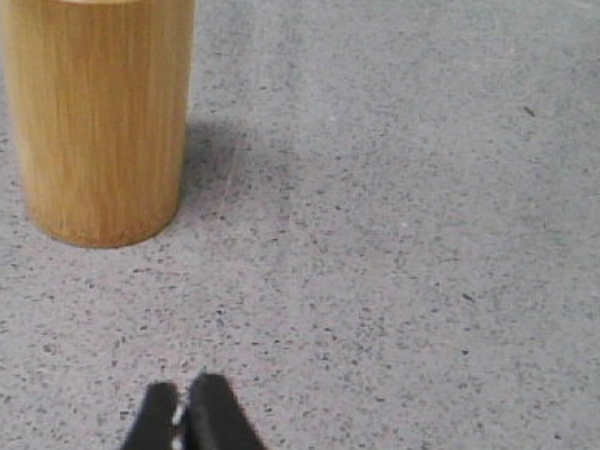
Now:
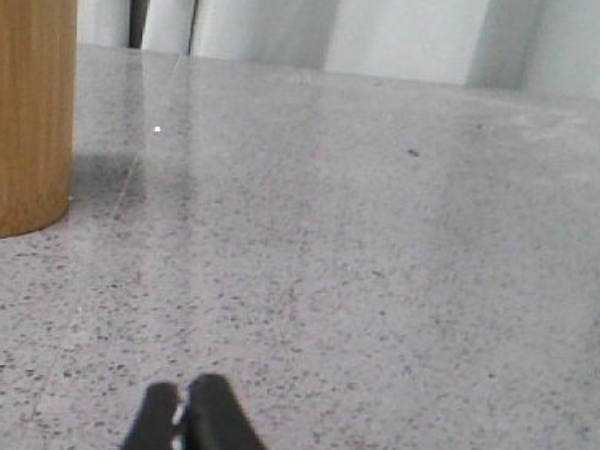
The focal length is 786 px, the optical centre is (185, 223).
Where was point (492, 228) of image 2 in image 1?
[593, 229]
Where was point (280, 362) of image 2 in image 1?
[363, 414]
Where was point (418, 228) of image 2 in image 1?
[517, 230]
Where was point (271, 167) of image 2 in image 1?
[376, 137]
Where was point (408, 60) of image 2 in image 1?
out of view
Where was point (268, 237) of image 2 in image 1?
[365, 246]
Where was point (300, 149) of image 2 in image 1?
[409, 107]
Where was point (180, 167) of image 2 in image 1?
[285, 140]
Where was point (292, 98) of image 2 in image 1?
[408, 21]
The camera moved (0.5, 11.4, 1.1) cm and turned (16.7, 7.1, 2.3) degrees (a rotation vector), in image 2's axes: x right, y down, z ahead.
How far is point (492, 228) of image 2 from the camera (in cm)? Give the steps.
Match in image 1: (593, 229)
Lens distortion: small
With the camera's turn undone = (593, 229) rotated by (-16.7, -7.1, -2.3) degrees = (494, 444)
Parallax in y = 444 - 228 = 216 px
Pixels from centre = 444 - 223 = 221 px
Depth = (focal length * move down - pixels from centre * move ahead) / parallax = (786 * 11.4 - 221 * 1.1) / 216 = (8960.4 - 243.1) / 216 = 8717.3 / 216 = 40.4 cm
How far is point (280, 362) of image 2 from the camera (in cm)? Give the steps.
Match in image 1: (363, 414)
Lens distortion: small
With the camera's turn undone = (363, 414) rotated by (-16.7, -7.1, -2.3) degrees = (291, 669)
Parallax in y = 669 - 362 = 307 px
Pixels from centre = 669 - 223 = 446 px
Depth = (focal length * move down - pixels from centre * move ahead) / parallax = (786 * 11.4 - 446 * 1.1) / 307 = (8960.4 - 490.6) / 307 = 8469.8 / 307 = 27.6 cm
